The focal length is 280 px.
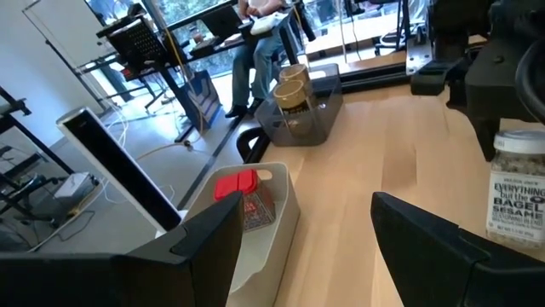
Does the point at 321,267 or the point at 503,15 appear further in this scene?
the point at 321,267

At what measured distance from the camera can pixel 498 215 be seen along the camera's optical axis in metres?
0.265

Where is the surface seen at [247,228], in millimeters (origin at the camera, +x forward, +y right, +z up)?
(428, -43, -111)

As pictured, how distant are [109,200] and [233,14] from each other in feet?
6.140

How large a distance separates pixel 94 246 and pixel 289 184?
2111 millimetres

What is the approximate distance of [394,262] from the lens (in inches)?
3.44

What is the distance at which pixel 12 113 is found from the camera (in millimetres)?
2291

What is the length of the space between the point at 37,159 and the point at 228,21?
9.093 feet

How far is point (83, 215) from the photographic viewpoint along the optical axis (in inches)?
91.37

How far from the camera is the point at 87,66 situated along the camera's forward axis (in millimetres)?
3711

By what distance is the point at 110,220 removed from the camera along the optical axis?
211.5 centimetres

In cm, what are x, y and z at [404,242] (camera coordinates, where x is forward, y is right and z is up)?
(8.1, 3.8, -2.6)

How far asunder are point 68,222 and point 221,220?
2896 mm

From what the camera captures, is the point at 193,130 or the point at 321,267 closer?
the point at 321,267

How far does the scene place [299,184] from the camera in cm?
47.2

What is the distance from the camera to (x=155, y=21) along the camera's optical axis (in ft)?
7.908

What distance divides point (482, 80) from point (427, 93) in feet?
0.269

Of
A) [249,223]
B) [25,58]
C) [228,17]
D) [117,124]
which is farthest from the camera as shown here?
[117,124]

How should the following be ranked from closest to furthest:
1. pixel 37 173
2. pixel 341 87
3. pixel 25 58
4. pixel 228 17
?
1. pixel 341 87
2. pixel 228 17
3. pixel 37 173
4. pixel 25 58

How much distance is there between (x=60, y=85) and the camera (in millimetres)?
3655

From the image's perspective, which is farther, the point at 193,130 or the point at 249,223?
the point at 193,130

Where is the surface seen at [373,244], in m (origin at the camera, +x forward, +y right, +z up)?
(0.341, 0.122, -0.109)

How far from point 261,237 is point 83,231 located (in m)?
2.323
